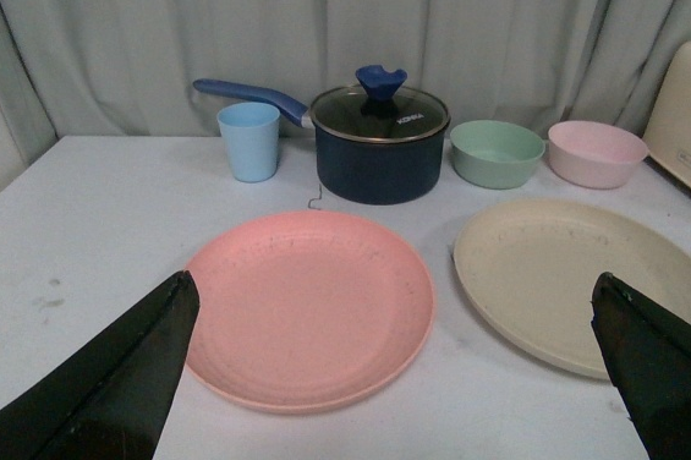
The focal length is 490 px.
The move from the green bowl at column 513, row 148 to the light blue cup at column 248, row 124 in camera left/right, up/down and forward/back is 35 cm to the left, 3 cm up and 3 cm back.
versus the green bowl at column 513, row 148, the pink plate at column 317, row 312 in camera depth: closer
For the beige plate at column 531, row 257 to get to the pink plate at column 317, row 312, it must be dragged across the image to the left.
